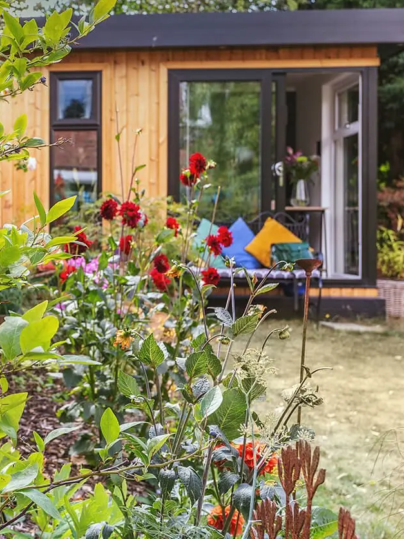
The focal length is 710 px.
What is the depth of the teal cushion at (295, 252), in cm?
646.9
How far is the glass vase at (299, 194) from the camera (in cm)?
833.6
